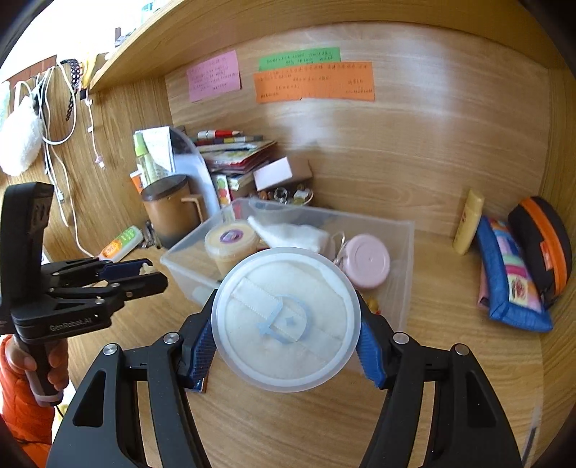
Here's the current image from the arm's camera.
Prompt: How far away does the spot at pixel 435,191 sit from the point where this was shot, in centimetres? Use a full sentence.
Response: Relative to the camera, the spot at pixel 435,191 sits at a depth of 29.3 cm.

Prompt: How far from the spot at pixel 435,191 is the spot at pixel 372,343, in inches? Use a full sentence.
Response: The spot at pixel 435,191 lies at a distance from the spot at pixel 372,343 of about 12.8 in.

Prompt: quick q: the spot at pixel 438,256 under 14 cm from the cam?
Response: No

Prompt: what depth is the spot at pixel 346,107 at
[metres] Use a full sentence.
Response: Measured from the camera, the spot at pixel 346,107 is 0.293 m away.

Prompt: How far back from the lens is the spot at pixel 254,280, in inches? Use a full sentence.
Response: The distance between the lens and the spot at pixel 254,280 is 3.6 in.

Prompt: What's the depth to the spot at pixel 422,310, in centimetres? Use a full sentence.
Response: Seen from the camera, the spot at pixel 422,310 lies at a depth of 21.7 cm.

